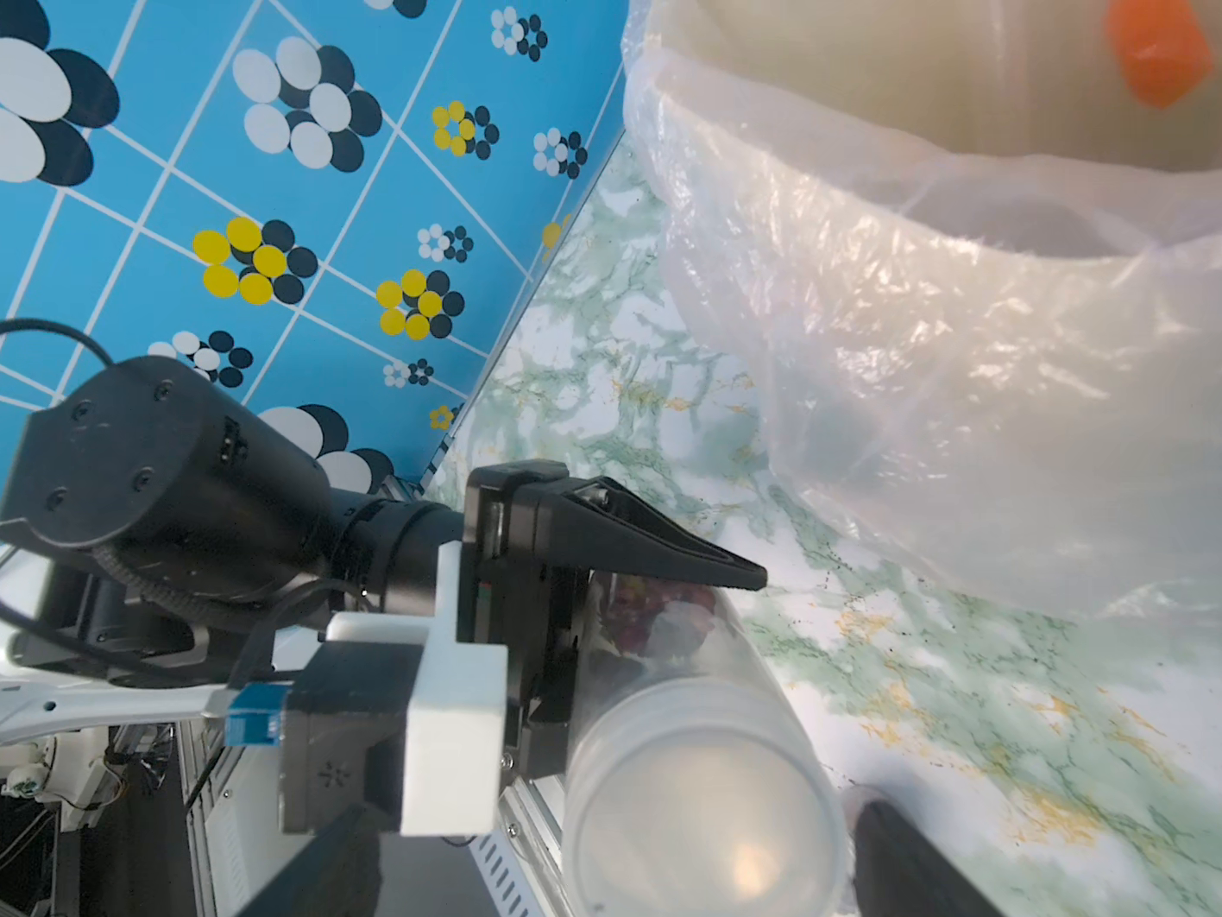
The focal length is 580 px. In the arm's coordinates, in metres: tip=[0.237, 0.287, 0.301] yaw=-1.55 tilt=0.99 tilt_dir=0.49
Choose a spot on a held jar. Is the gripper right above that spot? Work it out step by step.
Held jar: at (703, 809)
Spot straight below the gripper: (629, 832)
Offset right in the picture ≈ 0.011 m
Offset up in the picture ≈ 0.004 m
Picture right, in the arm's axes = (cos(yaw), sin(yaw)) = (cos(-1.55), sin(-1.55)) = (0.021, -1.000)
Picture up, in the arm's axes = (-sin(yaw), cos(yaw)) = (1.000, 0.021)
Move = offset right * picture right + offset up * picture up = 0.011 * (0.021, -1.000) + 0.004 * (1.000, 0.021) = (0.004, -0.011) m
Target = tip + move = (0.237, 0.287) + (0.004, -0.011) = (0.241, 0.276) m
Length of the move = sqrt(0.004^2 + (-0.011)^2) = 0.012 m
Lined up (within 0.02 m)? 0.012 < 0.02, so yes
